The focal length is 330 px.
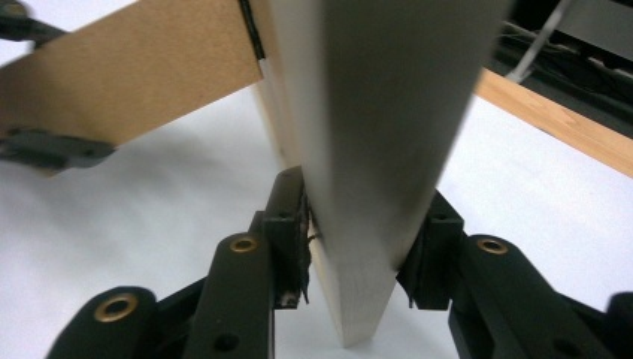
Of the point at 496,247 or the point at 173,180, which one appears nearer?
the point at 496,247

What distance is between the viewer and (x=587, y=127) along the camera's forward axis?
34.9 centimetres

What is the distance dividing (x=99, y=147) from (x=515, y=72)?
1809 mm

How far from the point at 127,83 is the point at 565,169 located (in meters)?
0.329

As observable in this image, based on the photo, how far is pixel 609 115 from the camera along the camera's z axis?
4.737 feet

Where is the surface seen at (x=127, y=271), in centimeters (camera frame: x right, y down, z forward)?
(-11.0, 5.4, 18.8)

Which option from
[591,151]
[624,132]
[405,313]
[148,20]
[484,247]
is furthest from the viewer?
[624,132]

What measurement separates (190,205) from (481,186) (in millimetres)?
218

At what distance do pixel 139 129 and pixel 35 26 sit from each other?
2.51 inches

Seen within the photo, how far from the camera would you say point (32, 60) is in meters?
0.149

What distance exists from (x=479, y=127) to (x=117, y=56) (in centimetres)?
28.7

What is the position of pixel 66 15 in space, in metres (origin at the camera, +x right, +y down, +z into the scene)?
(-0.274, -0.179, 0.354)

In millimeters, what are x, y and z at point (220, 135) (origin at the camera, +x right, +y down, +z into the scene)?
(-78, -35, 263)

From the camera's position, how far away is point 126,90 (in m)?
0.156

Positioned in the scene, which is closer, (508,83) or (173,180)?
(173,180)

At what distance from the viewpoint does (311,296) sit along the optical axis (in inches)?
7.44

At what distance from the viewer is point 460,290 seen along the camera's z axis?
7.3 centimetres

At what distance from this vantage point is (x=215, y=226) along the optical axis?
212 millimetres

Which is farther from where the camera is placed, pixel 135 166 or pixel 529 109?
pixel 529 109

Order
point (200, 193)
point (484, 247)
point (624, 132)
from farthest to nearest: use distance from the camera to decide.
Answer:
point (624, 132) → point (200, 193) → point (484, 247)

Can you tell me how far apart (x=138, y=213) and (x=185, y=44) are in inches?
4.69

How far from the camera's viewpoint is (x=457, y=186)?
0.826ft

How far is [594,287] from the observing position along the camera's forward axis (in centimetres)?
20.9
